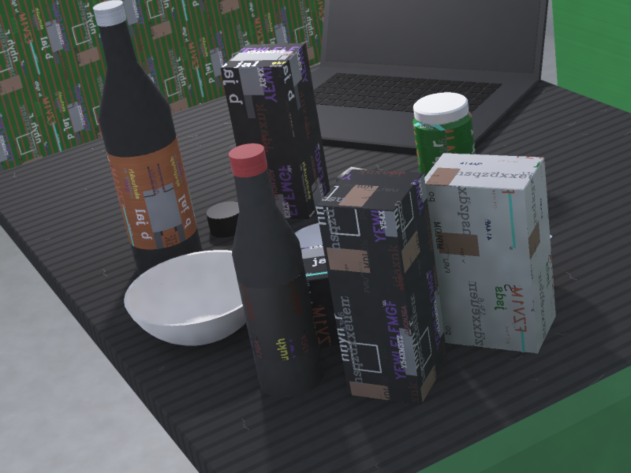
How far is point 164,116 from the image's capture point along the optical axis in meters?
1.247

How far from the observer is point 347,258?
99.7 cm

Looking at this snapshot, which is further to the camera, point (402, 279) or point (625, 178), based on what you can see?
point (625, 178)

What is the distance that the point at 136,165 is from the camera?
49.20 inches

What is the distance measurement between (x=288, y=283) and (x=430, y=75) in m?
0.746

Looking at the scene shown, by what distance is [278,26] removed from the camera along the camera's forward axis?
4450mm

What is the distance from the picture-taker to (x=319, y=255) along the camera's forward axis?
1.154 metres

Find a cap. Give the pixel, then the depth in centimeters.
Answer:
[223,219], 137.2 centimeters

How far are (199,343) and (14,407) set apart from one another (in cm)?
179.2

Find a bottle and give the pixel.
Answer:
(272,283)

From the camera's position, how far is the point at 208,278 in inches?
49.37

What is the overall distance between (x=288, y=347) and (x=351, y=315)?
71 mm

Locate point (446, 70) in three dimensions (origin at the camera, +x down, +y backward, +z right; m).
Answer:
(-0.234, -1.698, 0.185)

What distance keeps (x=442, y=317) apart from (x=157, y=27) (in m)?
3.238

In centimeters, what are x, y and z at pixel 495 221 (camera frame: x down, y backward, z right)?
(-1.3, -103.3, 15.5)

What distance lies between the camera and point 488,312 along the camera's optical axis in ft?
3.553

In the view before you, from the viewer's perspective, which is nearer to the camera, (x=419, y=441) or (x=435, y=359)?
(x=419, y=441)

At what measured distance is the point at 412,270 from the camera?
0.999m

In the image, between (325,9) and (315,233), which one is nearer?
(315,233)
